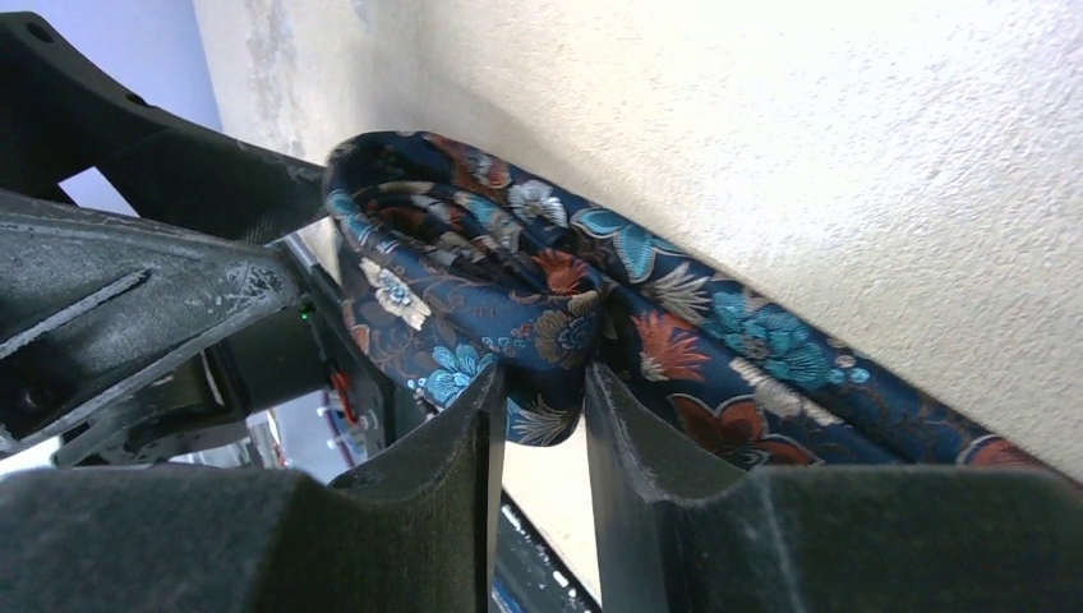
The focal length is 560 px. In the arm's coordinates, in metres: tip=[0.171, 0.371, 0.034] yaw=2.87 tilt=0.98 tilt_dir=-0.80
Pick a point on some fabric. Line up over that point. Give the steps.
Fabric: pixel (738, 383)
Going straight down, the gripper lands at: (612, 344)
Offset right in the picture ≈ 0.047 m
Offset up in the picture ≈ 0.014 m, after correcting for the viewing angle (in raw pixels, the point is below the landing spot)
Picture right, in the arm's axes = (cos(yaw), sin(yaw)) = (cos(2.87), sin(2.87)) = (-0.963, 0.268)
Picture up, in the arm's axes = (-sin(yaw), cos(yaw)) = (-0.268, -0.963)
Move = offset right · picture right + offset up · picture up = 0.047 · (-0.963, 0.268) + 0.014 · (-0.268, -0.963) = (-0.049, -0.001) m
Goal = tip + move = (0.171, 0.371) + (-0.049, -0.001) = (0.122, 0.370) m
Distance to move = √((-0.049)² + (-0.001)²) = 0.049 m
Lined up before the move (within 0.02 m)? 0.049 ≥ 0.02, so no
